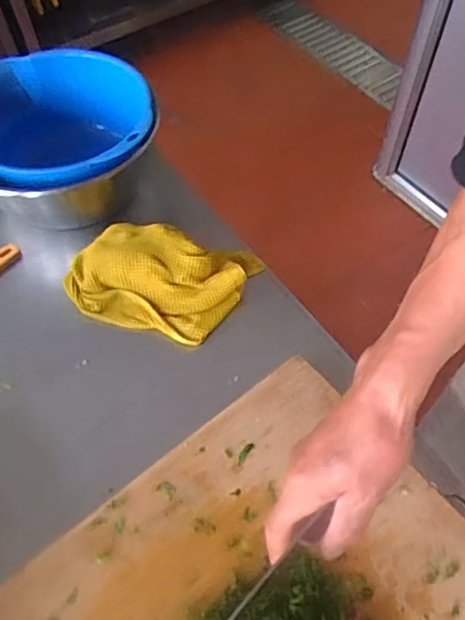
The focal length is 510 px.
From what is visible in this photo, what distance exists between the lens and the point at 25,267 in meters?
0.699

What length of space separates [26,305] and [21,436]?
0.165 m

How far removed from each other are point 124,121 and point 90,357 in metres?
0.381

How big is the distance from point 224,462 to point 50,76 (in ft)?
1.941

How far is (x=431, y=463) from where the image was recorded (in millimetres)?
650

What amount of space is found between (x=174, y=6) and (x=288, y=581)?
8.295 ft

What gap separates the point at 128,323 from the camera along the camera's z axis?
0.631 metres

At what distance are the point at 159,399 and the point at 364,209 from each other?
1.387 m

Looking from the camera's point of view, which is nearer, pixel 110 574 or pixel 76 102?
pixel 110 574

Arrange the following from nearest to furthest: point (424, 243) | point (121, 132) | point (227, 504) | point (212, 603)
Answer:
point (212, 603) < point (227, 504) < point (121, 132) < point (424, 243)

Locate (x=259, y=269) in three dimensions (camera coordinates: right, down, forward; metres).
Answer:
(0.035, -0.054, 0.679)

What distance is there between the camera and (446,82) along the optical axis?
1483 millimetres

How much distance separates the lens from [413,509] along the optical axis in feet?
1.618

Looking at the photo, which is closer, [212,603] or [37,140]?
[212,603]

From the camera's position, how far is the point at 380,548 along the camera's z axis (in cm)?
47.6

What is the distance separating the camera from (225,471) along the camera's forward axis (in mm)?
515

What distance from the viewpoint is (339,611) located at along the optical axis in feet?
1.442

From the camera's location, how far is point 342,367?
1.963 feet

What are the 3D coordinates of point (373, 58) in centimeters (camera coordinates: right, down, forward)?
(63.9, -114.3, 229.5)

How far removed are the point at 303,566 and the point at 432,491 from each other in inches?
5.88

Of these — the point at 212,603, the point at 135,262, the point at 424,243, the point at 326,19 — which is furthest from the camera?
the point at 326,19

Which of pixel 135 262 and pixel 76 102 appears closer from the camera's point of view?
pixel 135 262

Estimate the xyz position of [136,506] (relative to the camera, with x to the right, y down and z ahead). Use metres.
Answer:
(-0.092, 0.188, 0.500)
